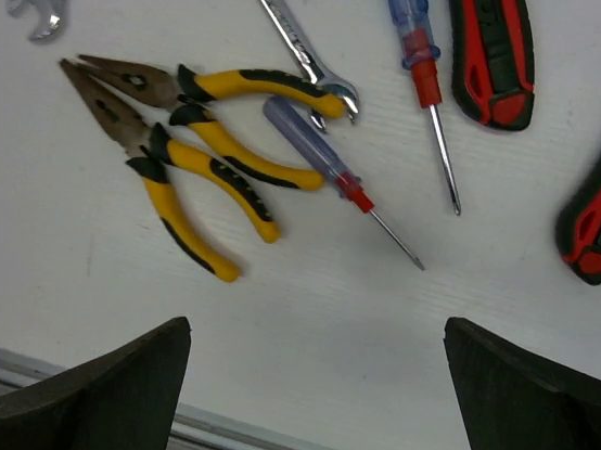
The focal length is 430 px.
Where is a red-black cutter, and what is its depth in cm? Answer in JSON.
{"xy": [493, 35], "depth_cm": 20.8}
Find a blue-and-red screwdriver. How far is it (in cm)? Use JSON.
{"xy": [413, 35], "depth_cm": 21.5}
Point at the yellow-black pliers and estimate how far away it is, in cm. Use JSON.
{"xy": [150, 86], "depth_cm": 24.0}
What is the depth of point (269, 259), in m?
0.264
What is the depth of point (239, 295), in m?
0.272
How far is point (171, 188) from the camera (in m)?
0.258
